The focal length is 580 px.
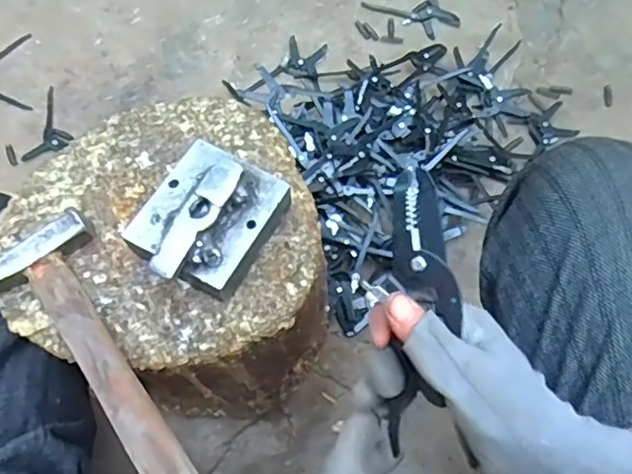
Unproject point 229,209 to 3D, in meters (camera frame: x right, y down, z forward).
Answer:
(-0.060, -0.019, 0.409)

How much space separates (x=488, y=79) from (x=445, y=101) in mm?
73

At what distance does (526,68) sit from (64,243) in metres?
0.719

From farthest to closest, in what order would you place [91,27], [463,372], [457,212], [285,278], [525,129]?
[91,27] > [525,129] > [457,212] > [285,278] > [463,372]

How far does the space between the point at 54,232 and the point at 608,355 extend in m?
0.379

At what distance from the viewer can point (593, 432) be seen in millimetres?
268

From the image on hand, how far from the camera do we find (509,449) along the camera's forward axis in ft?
0.871

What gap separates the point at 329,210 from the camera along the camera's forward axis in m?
0.744

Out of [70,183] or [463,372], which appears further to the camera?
[70,183]

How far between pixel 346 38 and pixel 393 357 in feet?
2.320

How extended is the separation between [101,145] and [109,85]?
1.573 feet

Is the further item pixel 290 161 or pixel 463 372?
pixel 290 161

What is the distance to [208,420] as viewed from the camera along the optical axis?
691 mm

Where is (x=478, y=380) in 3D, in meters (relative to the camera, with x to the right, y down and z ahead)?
(0.076, 0.067, 0.270)

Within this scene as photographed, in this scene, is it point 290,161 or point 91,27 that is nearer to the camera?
point 290,161

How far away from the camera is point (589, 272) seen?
0.351 meters

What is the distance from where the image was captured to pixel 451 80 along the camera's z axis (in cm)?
84.1

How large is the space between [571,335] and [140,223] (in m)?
0.294

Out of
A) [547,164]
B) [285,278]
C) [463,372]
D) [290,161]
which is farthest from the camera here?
[290,161]

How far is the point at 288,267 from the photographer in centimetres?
43.7

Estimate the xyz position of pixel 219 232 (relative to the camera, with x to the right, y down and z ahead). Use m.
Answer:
(-0.066, -0.003, 0.405)

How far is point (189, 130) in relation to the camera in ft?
1.580

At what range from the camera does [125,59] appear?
36.44 inches
